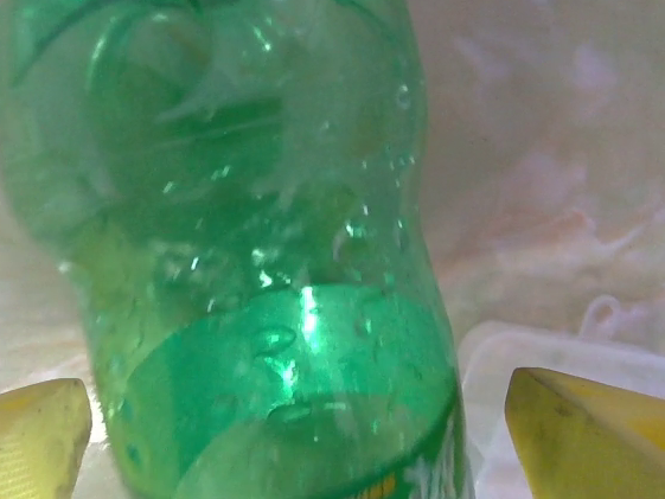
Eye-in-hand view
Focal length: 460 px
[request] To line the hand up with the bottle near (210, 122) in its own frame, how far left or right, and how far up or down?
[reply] Shift 1.7 centimeters to the left and 5.1 centimeters up.
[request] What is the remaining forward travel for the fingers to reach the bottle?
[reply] 1.9 centimeters from the fingertips.
